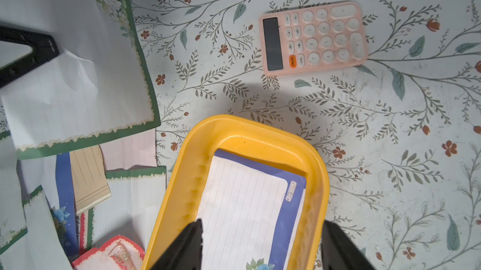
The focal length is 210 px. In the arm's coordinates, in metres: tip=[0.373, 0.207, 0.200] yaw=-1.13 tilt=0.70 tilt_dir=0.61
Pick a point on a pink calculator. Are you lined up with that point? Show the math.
Pink calculator: at (313, 38)
Going straight down, the gripper lands at: (286, 190)
Error right in the image ≈ 0.041 m
Error up in the image ≈ 0.185 m
Image right, in the arm's axes = (cos(yaw), sin(yaw)) = (cos(-1.13), sin(-1.13)) = (0.427, -0.904)
Image up, in the arm's axes = (-sin(yaw), cos(yaw)) = (0.904, 0.427)
Move = error right * image right + error up * image up = 0.041 * (0.427, -0.904) + 0.185 * (0.904, 0.427) = (0.185, 0.042) m
Goal = tip + move = (0.373, 0.207) + (0.185, 0.042) = (0.558, 0.249) m
Distance to move = sqrt(0.185^2 + 0.042^2) = 0.190 m
Lined up (within 0.02 m)? 0.190 >= 0.02, so no
